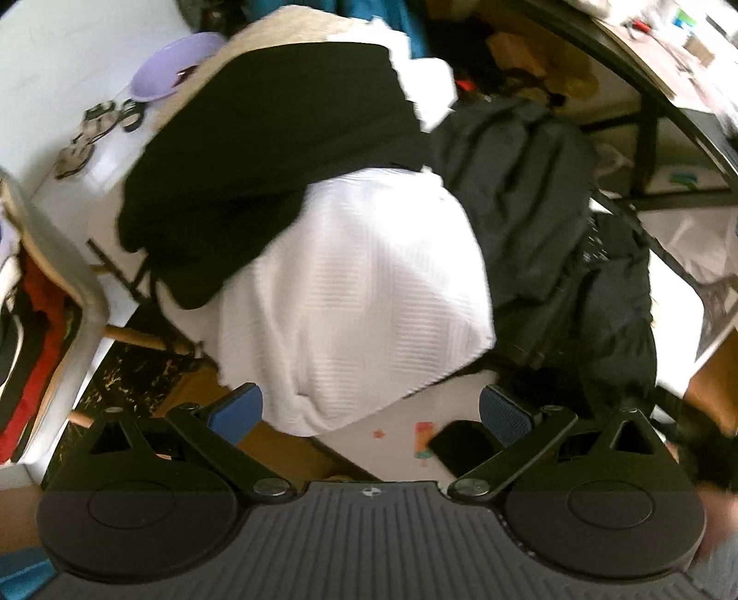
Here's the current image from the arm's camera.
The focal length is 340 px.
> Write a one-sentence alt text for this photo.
A robot gripper hovers over a pile of black and white clothes in a cluttered room.
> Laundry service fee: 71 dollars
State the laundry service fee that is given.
The laundry service fee is 71 dollars.
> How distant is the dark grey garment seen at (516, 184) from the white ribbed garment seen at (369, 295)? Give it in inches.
8.2
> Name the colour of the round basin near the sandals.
Light purple
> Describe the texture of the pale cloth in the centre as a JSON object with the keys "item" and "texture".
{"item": "pale cloth", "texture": "ribbed"}
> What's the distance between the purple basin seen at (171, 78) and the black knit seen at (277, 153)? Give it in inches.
55.8
